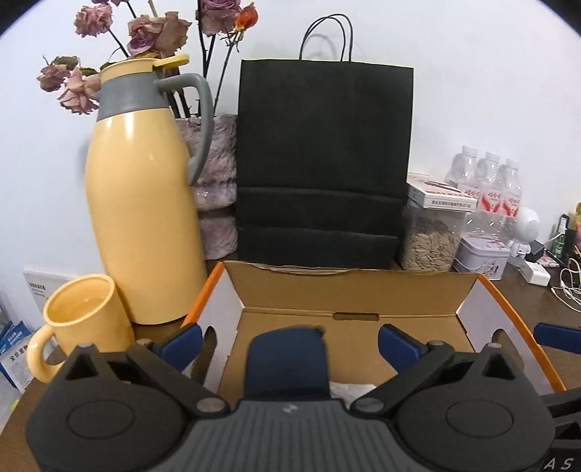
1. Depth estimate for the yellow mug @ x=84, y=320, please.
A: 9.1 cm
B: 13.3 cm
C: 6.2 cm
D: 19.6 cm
D
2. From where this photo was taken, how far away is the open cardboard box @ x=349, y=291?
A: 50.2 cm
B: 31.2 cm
B
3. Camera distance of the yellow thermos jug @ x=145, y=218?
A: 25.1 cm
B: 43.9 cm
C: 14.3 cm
A
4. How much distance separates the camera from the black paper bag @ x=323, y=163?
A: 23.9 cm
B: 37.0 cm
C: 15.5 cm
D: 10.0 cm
B
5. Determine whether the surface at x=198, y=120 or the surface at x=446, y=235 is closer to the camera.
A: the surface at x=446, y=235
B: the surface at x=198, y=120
B
